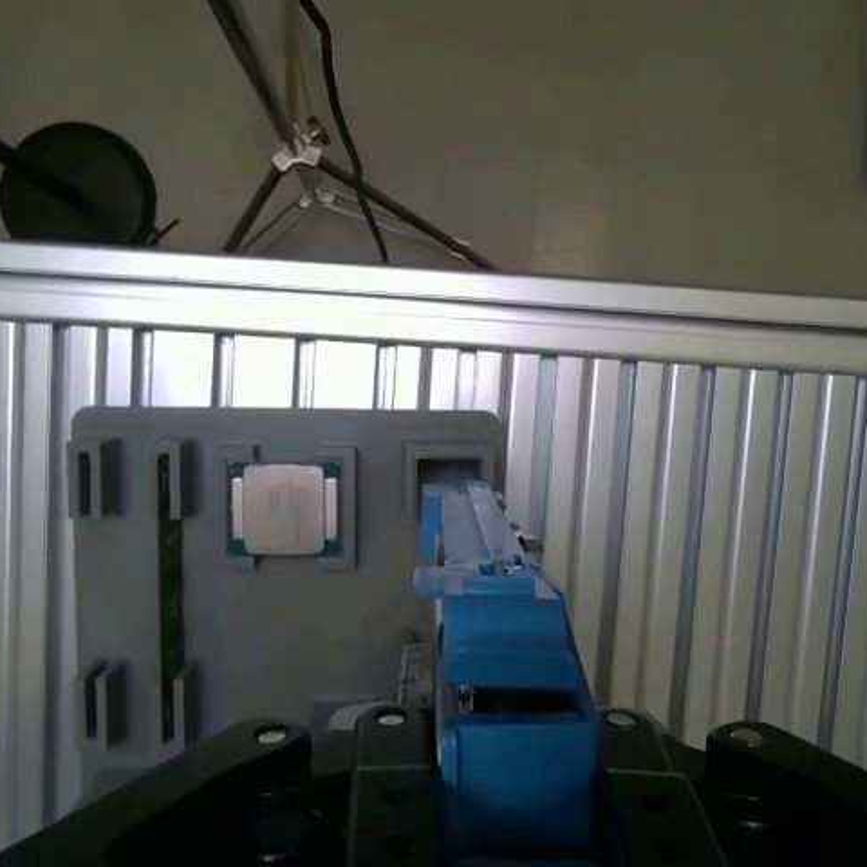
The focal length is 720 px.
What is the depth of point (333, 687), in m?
0.347
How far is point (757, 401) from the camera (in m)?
0.354
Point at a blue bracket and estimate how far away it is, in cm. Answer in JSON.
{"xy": [517, 712], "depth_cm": 11.2}
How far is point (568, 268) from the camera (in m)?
1.144
